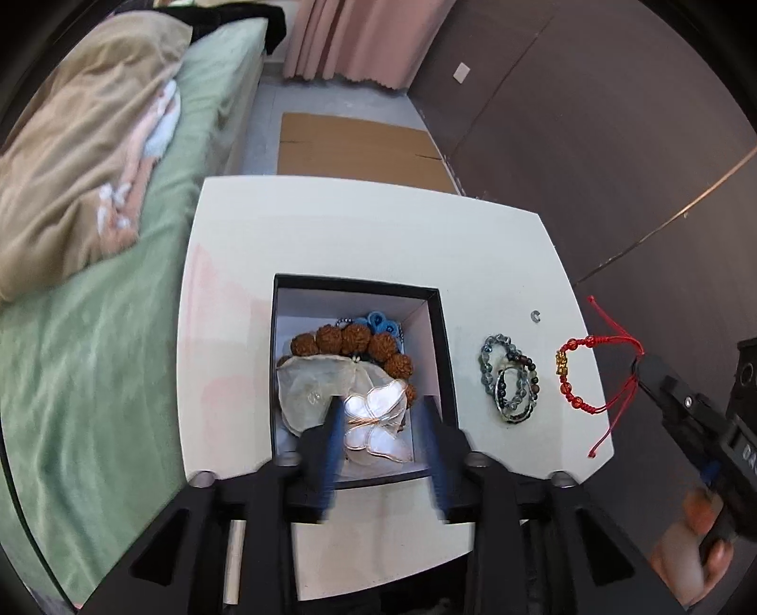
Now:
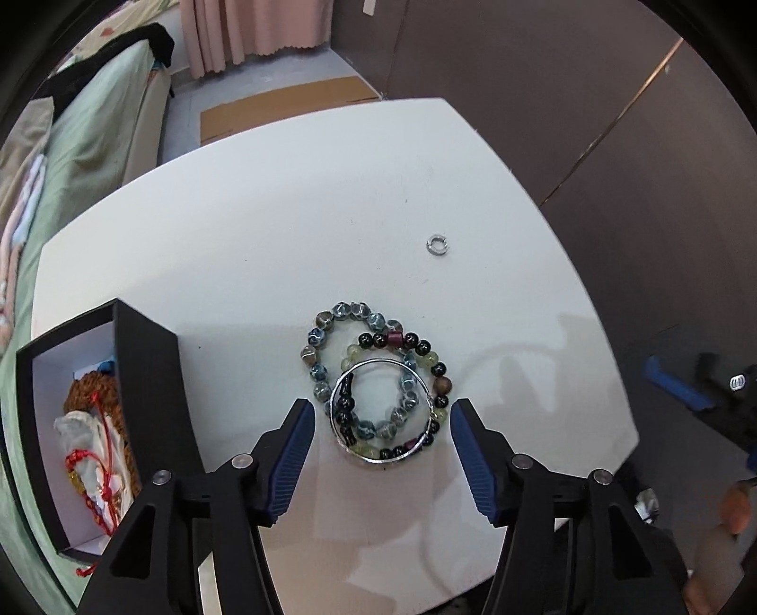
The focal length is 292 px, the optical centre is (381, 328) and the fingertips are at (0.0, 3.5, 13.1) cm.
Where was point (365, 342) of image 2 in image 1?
[510, 357]
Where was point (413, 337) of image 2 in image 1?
[530, 361]
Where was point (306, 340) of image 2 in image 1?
[481, 349]
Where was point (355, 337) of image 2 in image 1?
[503, 352]
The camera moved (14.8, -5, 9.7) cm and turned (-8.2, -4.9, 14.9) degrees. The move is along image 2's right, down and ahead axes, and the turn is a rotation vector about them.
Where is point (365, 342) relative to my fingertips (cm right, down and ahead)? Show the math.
Same point in image 1: (510, 357)
Lens distortion: too large to triangulate
Estimated depth ≈ 14.5 cm
Right of the camera = (x - centre x) · depth / focal length = (365 - 381) · 14.5 / 292 = -0.8 cm
Down from the camera = (y - centre y) · depth / focal length = (342 - 328) · 14.5 / 292 = 0.7 cm
From the fingertips = (right, down, depth) - fingertips = (-0.8, 0.7, 14.5) - (0.0, 3.5, 13.1) = (-0.8, -2.8, 1.4) cm
Would the fingertips close on that exact spot? no
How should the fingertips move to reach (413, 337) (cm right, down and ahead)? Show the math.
Same point in image 1: (530, 361)
Lens distortion: too large to triangulate
Estimated depth ≈ 14.5 cm
Right of the camera = (x - centre x) · depth / focal length = (413 - 381) · 14.5 / 292 = 1.6 cm
Down from the camera = (y - centre y) · depth / focal length = (337 - 328) · 14.5 / 292 = 0.4 cm
From the fingertips = (right, down, depth) - fingertips = (1.6, 0.4, 14.5) - (0.0, 3.5, 13.1) = (1.6, -3.1, 1.4) cm
Would the fingertips close on that exact spot? no
